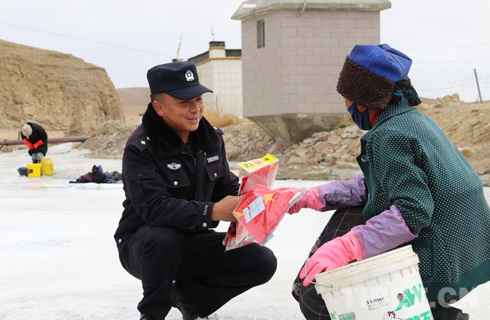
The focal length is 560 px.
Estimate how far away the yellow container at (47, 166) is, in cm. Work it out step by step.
Endpoints: (47, 158), (47, 176)
True size ≈ 36.9 cm
Size in the image = 176 - 158 = 18 px
Depth = focal length × true size / size in the image = 560 × 36.9 / 18 = 1148.0 cm
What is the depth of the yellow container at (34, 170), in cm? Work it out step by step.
Endpoints: (27, 170), (41, 170)
True size ≈ 28.2 cm
Size in the image = 41 - 27 = 14 px
Depth = focal length × true size / size in the image = 560 × 28.2 / 14 = 1128.0 cm
